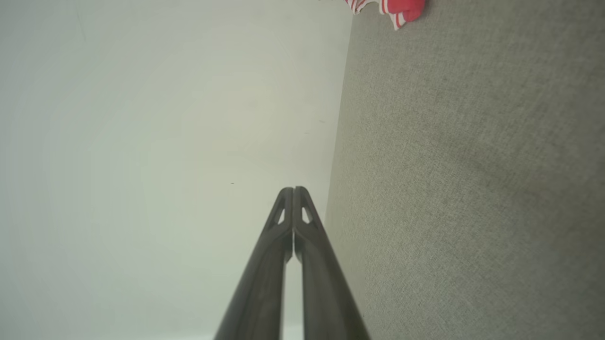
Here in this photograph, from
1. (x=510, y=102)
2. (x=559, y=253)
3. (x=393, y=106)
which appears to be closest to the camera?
(x=559, y=253)

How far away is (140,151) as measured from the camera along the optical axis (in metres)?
0.510

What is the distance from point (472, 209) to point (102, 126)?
2.123 feet

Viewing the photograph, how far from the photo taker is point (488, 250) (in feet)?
0.446

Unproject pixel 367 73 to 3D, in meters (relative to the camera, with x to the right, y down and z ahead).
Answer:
(0.086, -0.156, 0.314)

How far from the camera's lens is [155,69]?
45.4 cm

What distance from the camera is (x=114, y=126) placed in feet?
1.581

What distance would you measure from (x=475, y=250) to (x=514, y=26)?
0.130 metres

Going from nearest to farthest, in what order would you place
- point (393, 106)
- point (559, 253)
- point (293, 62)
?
point (559, 253) < point (393, 106) < point (293, 62)

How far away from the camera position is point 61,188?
510mm

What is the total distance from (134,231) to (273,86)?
1.636ft

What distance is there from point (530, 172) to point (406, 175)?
104mm

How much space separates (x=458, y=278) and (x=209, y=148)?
520 millimetres

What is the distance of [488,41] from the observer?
0.437ft

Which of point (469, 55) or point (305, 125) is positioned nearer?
point (469, 55)

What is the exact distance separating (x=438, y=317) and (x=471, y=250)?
66 millimetres

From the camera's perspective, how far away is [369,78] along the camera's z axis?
30.3cm

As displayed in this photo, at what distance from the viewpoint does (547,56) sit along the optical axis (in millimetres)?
103

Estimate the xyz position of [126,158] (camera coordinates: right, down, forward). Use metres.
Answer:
(-0.399, -0.065, 0.510)

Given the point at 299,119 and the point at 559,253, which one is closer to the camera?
the point at 559,253

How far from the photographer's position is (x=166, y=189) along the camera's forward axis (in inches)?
21.75

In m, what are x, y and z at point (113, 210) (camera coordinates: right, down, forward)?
(-0.464, 0.056, 0.549)

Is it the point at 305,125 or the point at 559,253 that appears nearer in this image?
the point at 559,253
